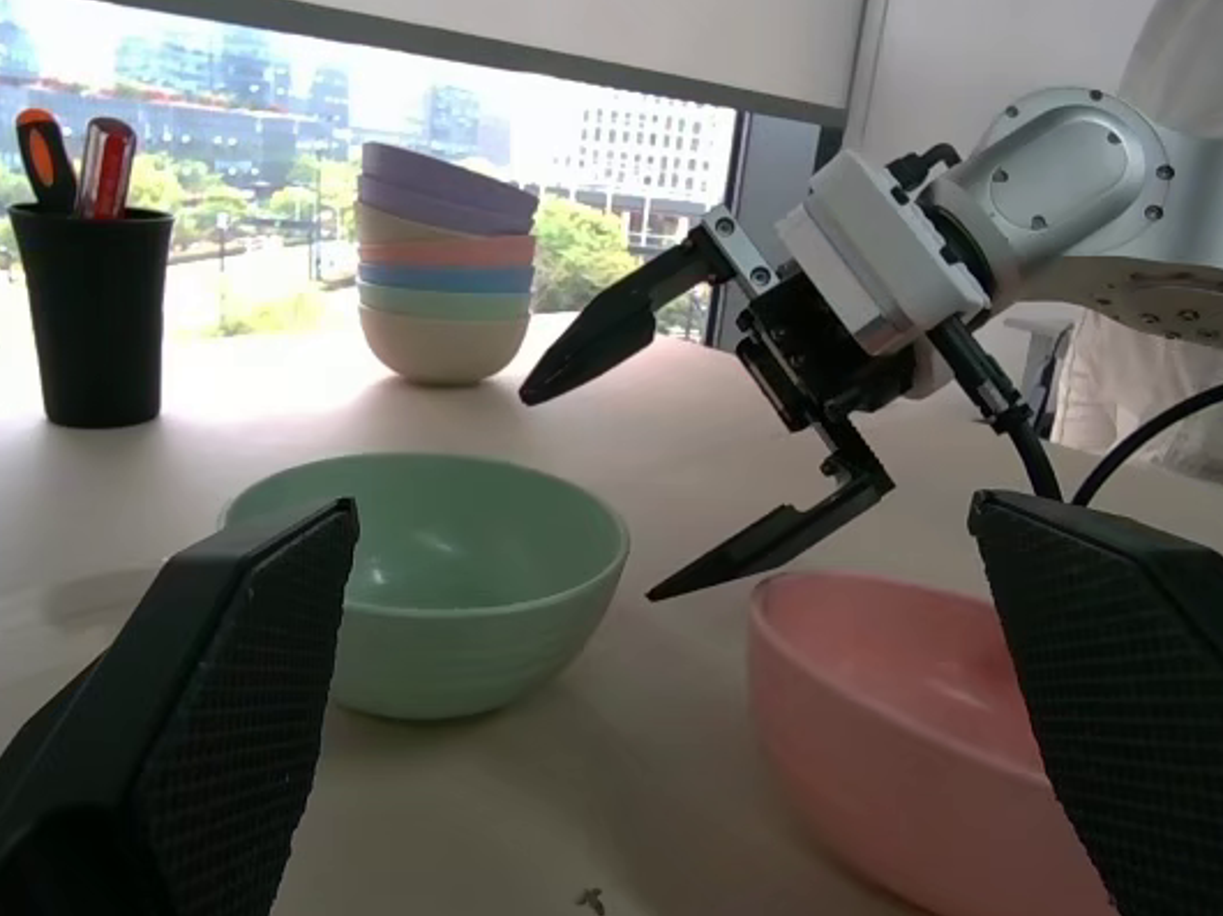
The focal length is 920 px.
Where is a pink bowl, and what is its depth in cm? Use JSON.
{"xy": [488, 250], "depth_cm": 64.6}
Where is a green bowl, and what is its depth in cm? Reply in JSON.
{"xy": [423, 303], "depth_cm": 64.3}
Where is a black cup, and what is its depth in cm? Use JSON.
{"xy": [84, 388], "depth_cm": 51.3}
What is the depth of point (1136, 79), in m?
0.79
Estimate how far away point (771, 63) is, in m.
1.11
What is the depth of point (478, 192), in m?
0.63
